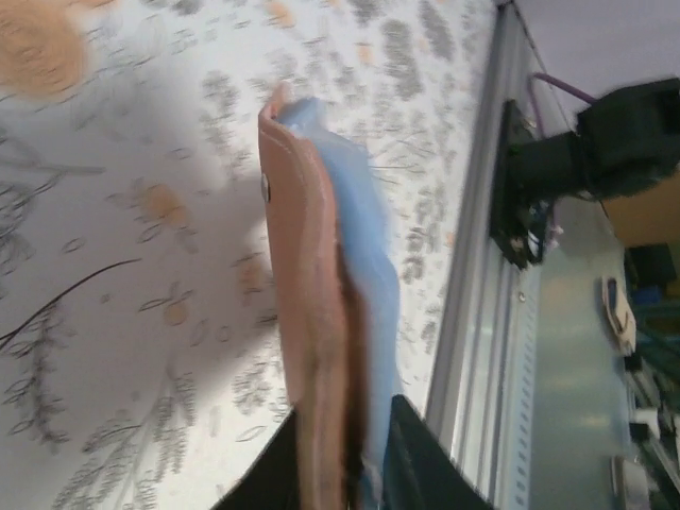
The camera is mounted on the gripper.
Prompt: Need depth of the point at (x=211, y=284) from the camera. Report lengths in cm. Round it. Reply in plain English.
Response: The point at (x=211, y=284) lies at roughly 18 centimeters from the camera.

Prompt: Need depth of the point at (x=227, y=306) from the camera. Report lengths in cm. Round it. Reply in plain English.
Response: The point at (x=227, y=306) lies at roughly 19 centimeters from the camera.

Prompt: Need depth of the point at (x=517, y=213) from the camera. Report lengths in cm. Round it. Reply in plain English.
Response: The point at (x=517, y=213) lies at roughly 44 centimeters from the camera.

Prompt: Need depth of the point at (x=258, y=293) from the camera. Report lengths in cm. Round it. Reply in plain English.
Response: The point at (x=258, y=293) lies at roughly 20 centimeters from the camera.

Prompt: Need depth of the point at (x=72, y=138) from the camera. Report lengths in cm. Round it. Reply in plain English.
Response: The point at (x=72, y=138) lies at roughly 15 centimeters from the camera.

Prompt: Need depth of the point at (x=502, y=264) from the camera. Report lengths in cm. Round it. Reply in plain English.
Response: The point at (x=502, y=264) lies at roughly 42 centimeters from the camera.

